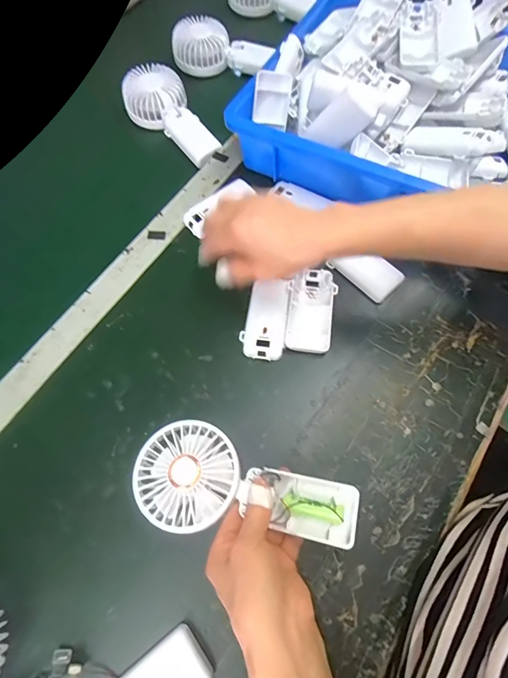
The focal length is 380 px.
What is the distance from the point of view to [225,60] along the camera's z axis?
60.3 cm

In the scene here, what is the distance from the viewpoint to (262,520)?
0.28 meters

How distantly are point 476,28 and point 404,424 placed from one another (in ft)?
1.59

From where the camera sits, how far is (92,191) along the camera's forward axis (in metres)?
0.65

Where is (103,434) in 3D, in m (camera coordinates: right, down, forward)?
(-0.148, 0.094, 0.374)

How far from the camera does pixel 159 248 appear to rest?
45.8 centimetres

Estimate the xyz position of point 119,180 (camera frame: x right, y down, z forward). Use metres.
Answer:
(-0.230, -0.270, 0.650)

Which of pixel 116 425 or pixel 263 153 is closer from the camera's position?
pixel 116 425

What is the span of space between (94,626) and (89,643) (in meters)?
0.01

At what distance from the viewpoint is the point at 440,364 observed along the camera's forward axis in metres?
0.38

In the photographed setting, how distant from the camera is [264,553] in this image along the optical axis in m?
0.26

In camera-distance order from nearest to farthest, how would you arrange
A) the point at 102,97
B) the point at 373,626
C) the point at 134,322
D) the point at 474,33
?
1. the point at 373,626
2. the point at 134,322
3. the point at 474,33
4. the point at 102,97

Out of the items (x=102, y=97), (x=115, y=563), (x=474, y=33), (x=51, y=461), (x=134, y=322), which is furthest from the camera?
(x=102, y=97)

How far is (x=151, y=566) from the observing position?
0.33m

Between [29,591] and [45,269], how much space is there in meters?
0.48

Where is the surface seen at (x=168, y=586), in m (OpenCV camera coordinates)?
(-0.073, 0.211, 0.326)

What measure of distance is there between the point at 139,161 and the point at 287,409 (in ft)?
1.67

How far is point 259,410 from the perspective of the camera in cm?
37.2

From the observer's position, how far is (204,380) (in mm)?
388

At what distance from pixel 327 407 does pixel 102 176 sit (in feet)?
1.81

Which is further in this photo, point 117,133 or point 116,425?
point 117,133

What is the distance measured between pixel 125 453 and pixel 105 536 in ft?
0.24

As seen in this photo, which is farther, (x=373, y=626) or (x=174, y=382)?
(x=174, y=382)
